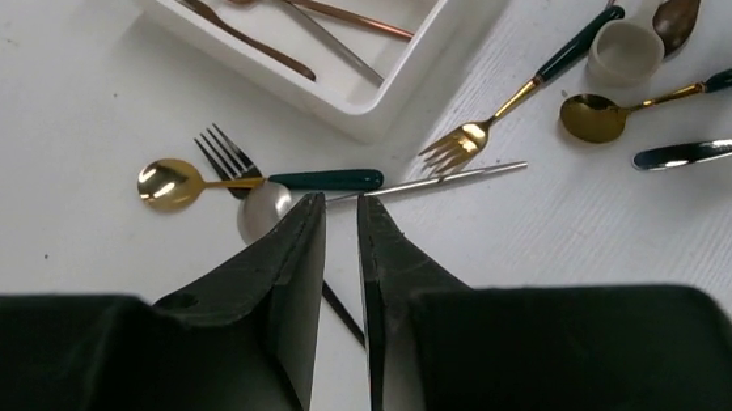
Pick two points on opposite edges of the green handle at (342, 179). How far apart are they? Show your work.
Physical size ≈ 8.3 cm
Opposite edges: (269, 179), (383, 179)
Apparent size = 383 − 269 = 114 px
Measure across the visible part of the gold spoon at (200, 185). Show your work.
Physical size ≈ 9.0 cm
Opposite edges: (138, 185), (258, 185)
Apparent size = 258 − 138 = 120 px
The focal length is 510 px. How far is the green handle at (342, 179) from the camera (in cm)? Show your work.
Depth = focal length × physical size ÷ apparent size = 510 × 8.3 ÷ 114 = 37.1 cm
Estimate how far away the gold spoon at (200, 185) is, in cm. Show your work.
Depth = focal length × physical size ÷ apparent size = 510 × 9.0 ÷ 120 = 38.2 cm
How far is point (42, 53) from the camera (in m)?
0.459
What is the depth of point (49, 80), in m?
0.448
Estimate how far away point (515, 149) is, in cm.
36.4
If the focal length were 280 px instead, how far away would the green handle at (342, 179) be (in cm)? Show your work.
Depth = focal length × physical size ÷ apparent size = 280 × 8.3 ÷ 114 = 20.4 cm
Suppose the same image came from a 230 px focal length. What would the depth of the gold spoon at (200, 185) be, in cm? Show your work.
Depth = focal length × physical size ÷ apparent size = 230 × 9.0 ÷ 120 = 17.2 cm
